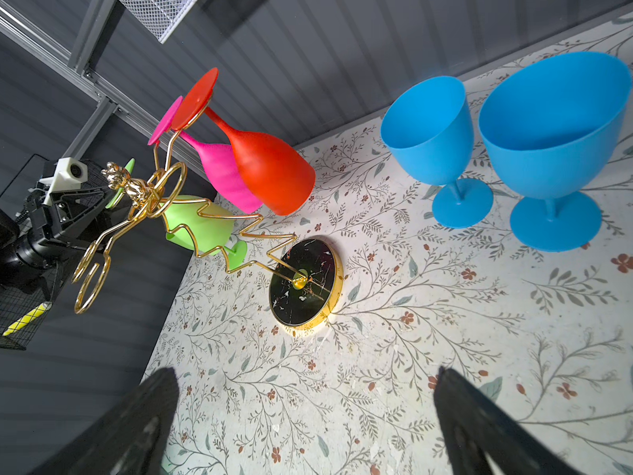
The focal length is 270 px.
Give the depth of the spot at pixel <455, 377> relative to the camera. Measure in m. 0.090 metres
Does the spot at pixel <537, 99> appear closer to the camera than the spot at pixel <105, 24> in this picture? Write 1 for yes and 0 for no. 1
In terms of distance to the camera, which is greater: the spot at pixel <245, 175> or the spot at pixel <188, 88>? the spot at pixel <188, 88>
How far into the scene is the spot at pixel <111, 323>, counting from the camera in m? 0.707 metres
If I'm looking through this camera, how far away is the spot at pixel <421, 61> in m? 0.496 metres
